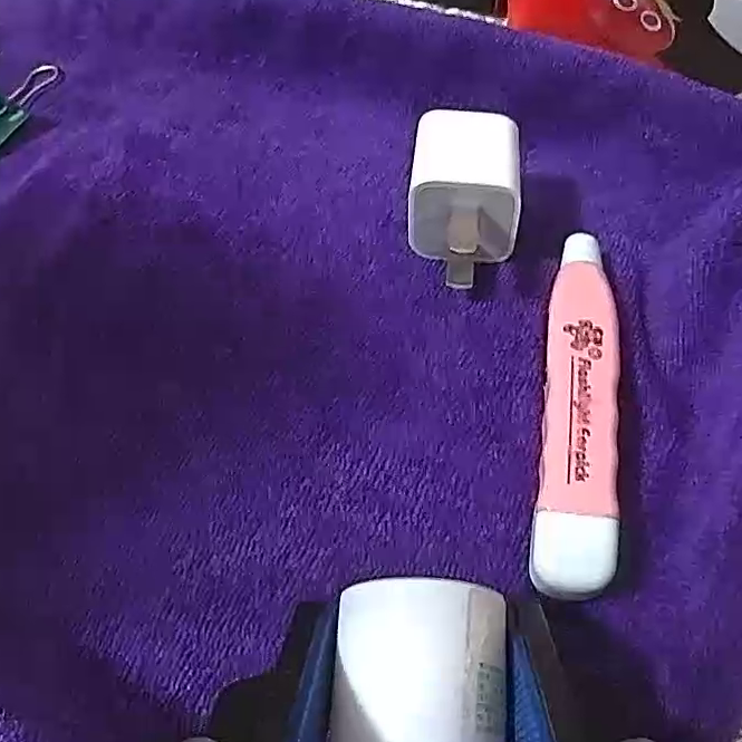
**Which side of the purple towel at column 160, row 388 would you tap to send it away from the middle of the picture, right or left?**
right

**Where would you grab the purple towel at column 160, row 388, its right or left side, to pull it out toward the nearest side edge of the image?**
left

